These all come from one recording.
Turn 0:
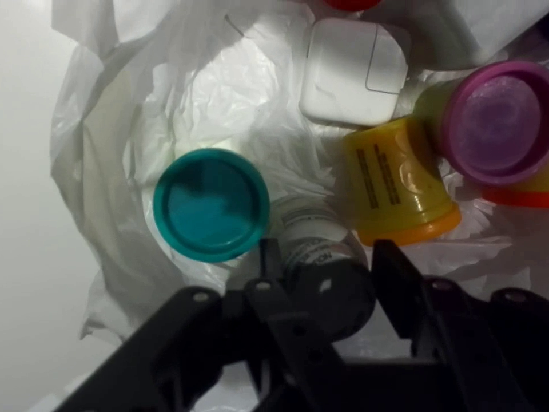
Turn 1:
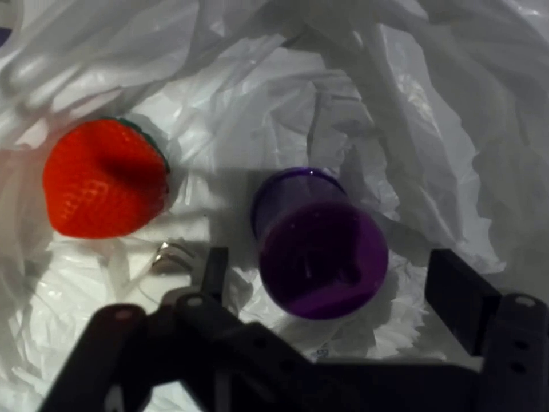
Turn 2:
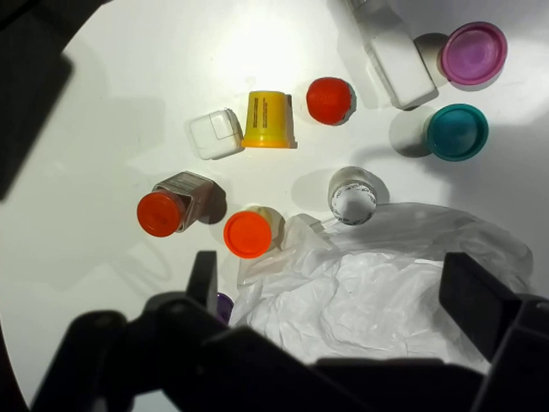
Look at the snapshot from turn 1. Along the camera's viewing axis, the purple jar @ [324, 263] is 138mm out.
